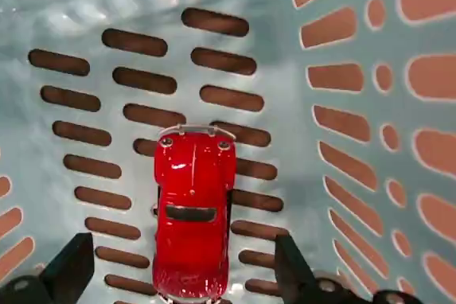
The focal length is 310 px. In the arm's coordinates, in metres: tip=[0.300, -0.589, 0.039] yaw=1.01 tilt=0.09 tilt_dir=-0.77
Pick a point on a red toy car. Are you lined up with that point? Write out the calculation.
Red toy car: at (194, 215)
Spot straight below the gripper: (186, 238)
Offset right in the image ≈ 0.005 m
Offset up in the image ≈ 0.013 m
Image right, in the arm's axes = (cos(yaw), sin(yaw)) = (cos(1.01), sin(1.01)) = (0.532, 0.847)
Image up, in the arm's axes = (-sin(yaw), cos(yaw)) = (-0.847, 0.532)
Move = offset right × image right + offset up × image up = 0.005 × (0.532, 0.847) + 0.013 × (-0.847, 0.532) = (-0.008, 0.011) m
Target = tip + move = (0.300, -0.589) + (-0.008, 0.011) = (0.292, -0.578) m
Distance to move = √((-0.008)² + 0.011²) = 0.014 m
Lined up (within 0.02 m)? 0.014 < 0.02, so yes
